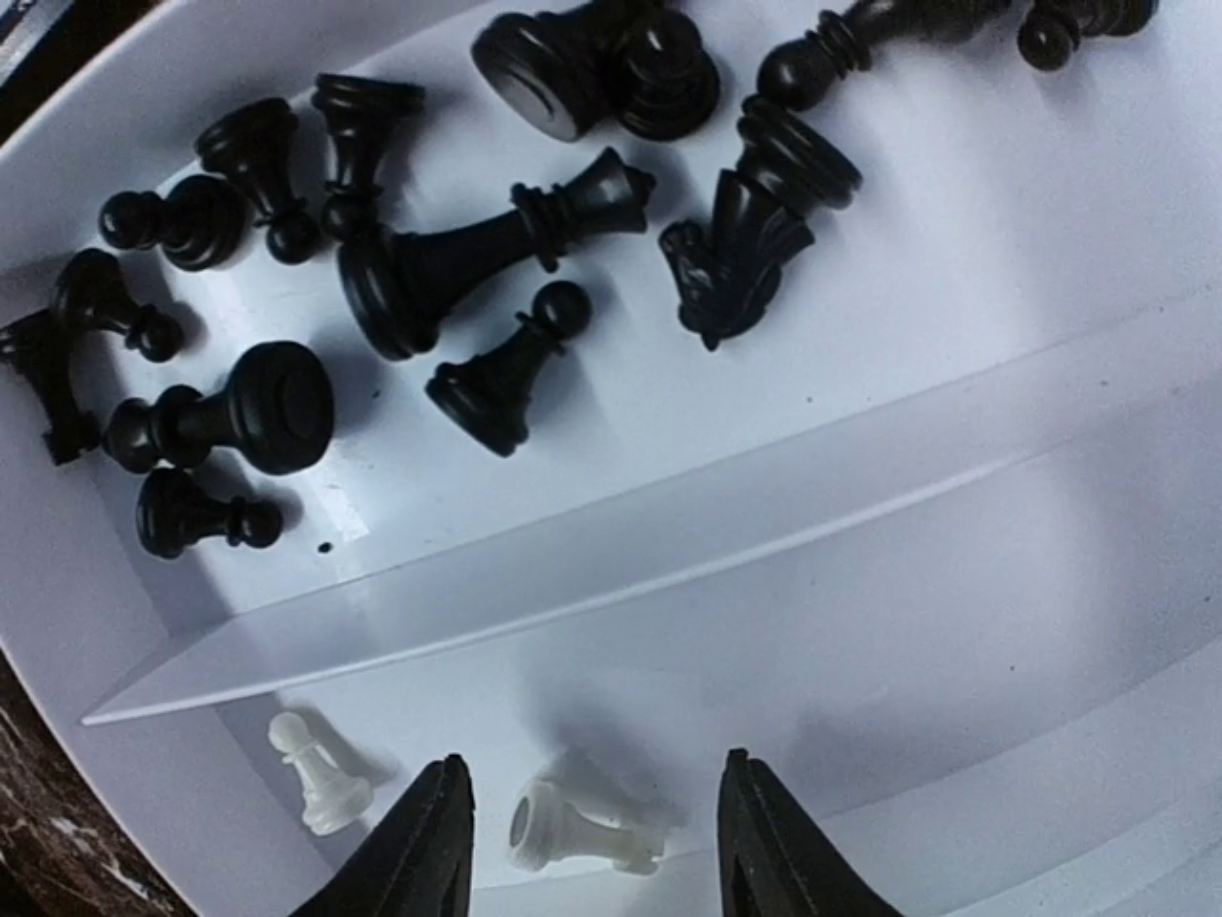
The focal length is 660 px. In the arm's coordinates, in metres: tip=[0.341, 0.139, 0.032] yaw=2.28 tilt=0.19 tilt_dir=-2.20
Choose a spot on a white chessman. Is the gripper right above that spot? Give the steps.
White chessman: pixel (548, 831)
Where the gripper would land: (600, 731)
Error right in the image ≈ -0.009 m
Error up in the image ≈ -0.016 m
Image right, in the arm's axes = (cos(yaw), sin(yaw)) = (cos(2.28), sin(2.28)) = (-0.651, 0.759)
Image up, in the arm's axes = (-sin(yaw), cos(yaw)) = (-0.759, -0.651)
Move = error right * image right + error up * image up = -0.009 * (-0.651, 0.759) + (-0.016) * (-0.759, -0.651) = (0.018, 0.004) m
New position = tip + move = (0.341, 0.139) + (0.018, 0.004) = (0.359, 0.143) m
Length of the move = sqrt(0.018^2 + 0.004^2) = 0.018 m
Lined up (within 0.02 m)? 0.018 < 0.02, so yes
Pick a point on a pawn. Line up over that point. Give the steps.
Pawn: pixel (243, 148)
Where the gripper would land: (600, 731)
Error right in the image ≈ -0.049 m
Error up in the image ≈ 0.098 m
Image right, in the arm's axes = (cos(yaw), sin(yaw)) = (cos(2.28), sin(2.28)) = (-0.651, 0.759)
Image up, in the arm's axes = (-sin(yaw), cos(yaw)) = (-0.759, -0.651)
Move = error right * image right + error up * image up = -0.049 * (-0.651, 0.759) + 0.098 * (-0.759, -0.651) = (-0.042, -0.101) m
New position = tip + move = (0.341, 0.139) + (-0.042, -0.101) = (0.299, 0.038) m
Length of the move = sqrt((-0.042)^2 + (-0.101)^2) = 0.109 m
Lined up already (within 0.02 m)? 0.109 >= 0.02, so no
